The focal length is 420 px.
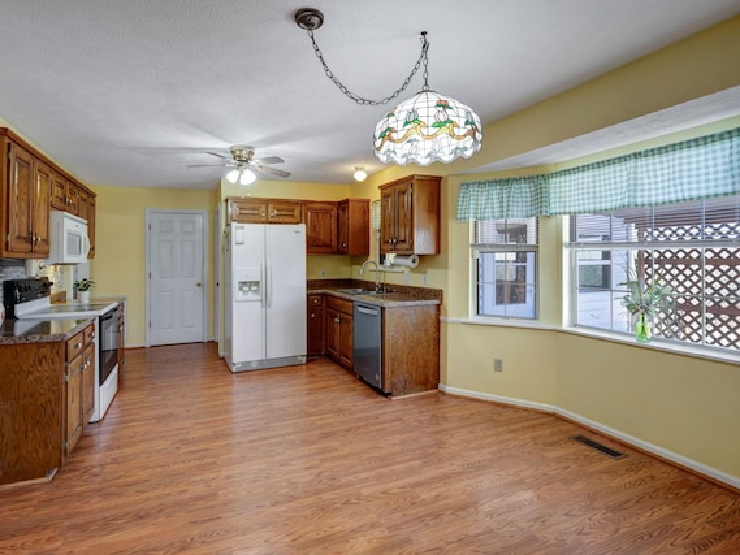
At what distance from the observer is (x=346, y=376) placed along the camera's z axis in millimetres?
4767

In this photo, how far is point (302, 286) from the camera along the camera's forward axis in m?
5.21

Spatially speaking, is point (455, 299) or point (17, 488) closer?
point (17, 488)

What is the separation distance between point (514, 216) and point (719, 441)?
6.80 feet

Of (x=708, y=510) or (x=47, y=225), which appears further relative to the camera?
(x=47, y=225)

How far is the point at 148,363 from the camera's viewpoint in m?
5.28

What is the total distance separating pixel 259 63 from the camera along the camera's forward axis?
7.93 feet

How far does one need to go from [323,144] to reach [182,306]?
377 cm

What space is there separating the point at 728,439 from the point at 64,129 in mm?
5256

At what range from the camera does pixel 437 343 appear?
422 centimetres

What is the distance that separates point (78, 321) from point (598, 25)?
3.62 metres

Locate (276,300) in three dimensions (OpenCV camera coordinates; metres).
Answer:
(-1.12, 0.28, 5.05)

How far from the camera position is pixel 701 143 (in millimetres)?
2581

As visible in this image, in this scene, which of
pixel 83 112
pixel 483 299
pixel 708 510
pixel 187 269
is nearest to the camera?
pixel 708 510

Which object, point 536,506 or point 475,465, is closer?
point 536,506

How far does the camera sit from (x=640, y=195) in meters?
2.92

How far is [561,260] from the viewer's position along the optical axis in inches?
142

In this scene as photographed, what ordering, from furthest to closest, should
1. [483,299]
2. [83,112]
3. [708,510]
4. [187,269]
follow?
[187,269]
[483,299]
[83,112]
[708,510]

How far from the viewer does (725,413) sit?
2.51 meters

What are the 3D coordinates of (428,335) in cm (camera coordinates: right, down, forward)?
(58, 58, 419)

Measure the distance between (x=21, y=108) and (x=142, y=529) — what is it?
9.95 feet

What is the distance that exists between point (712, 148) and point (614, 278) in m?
1.10

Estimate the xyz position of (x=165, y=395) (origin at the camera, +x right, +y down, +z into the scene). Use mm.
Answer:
(-1970, 1142, 4064)
